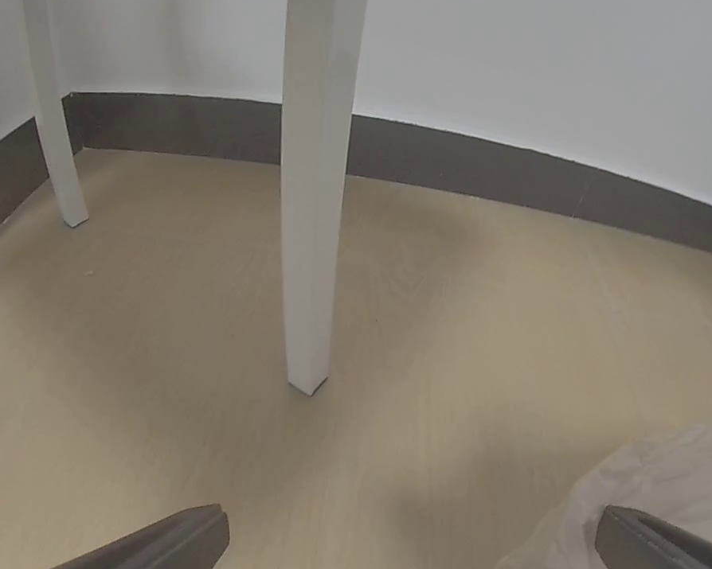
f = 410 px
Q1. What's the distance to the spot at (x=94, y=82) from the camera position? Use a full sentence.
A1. Looking through the camera, the spot at (x=94, y=82) is about 536 mm away.

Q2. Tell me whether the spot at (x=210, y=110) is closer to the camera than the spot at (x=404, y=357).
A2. No

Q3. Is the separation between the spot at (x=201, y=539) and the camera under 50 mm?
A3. No

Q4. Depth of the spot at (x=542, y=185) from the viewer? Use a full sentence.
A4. The z-distance from the camera to the spot at (x=542, y=185) is 576 mm.

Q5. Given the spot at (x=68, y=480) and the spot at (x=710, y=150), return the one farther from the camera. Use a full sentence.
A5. As for the spot at (x=68, y=480) and the spot at (x=710, y=150), the farther away is the spot at (x=710, y=150).

